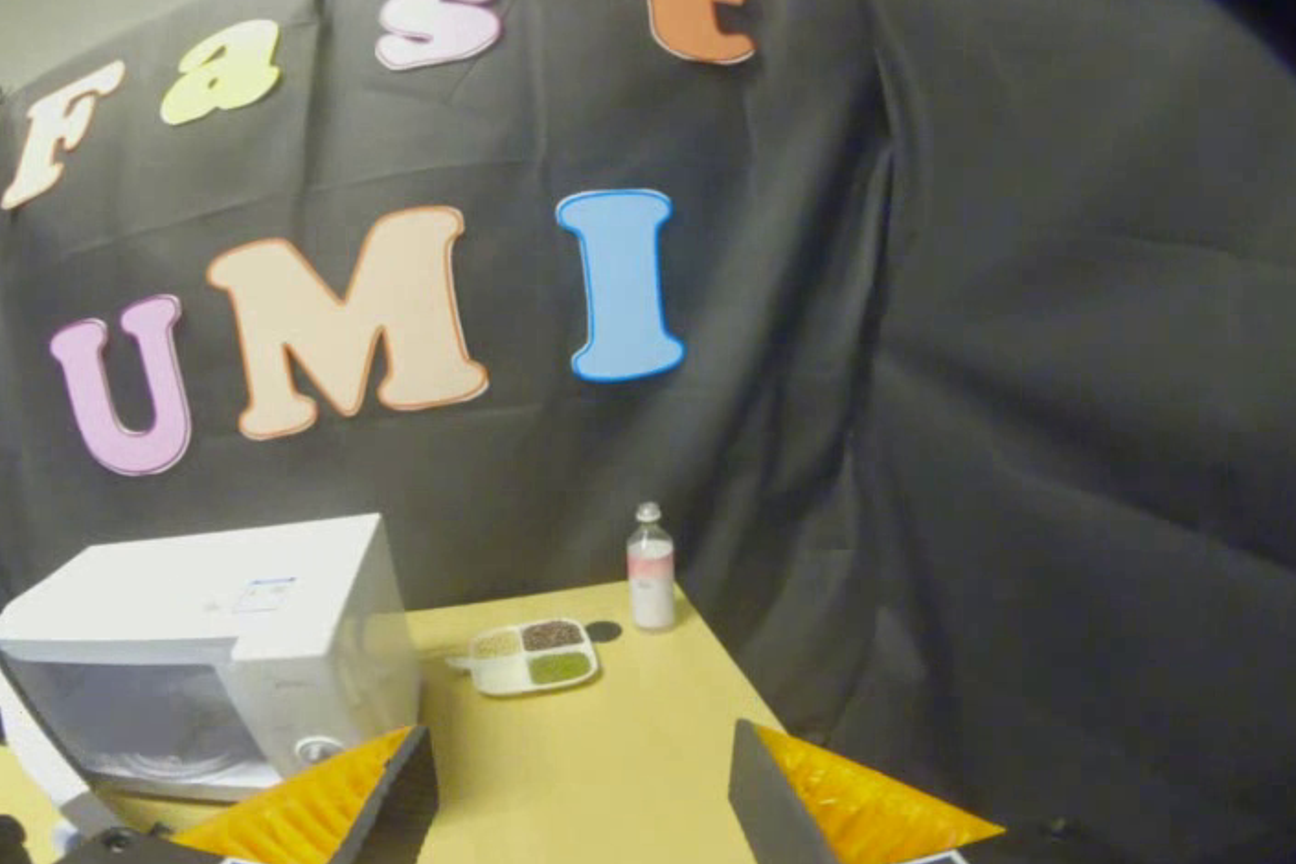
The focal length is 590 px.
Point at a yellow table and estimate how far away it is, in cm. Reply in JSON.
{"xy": [600, 844], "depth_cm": 42.4}
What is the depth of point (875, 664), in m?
0.889
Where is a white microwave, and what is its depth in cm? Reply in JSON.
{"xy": [214, 624], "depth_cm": 40.3}
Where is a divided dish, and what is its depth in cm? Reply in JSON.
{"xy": [535, 657], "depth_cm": 72.8}
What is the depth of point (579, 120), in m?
0.699
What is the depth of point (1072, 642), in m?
0.495
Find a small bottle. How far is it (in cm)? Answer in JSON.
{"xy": [651, 568], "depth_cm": 74.4}
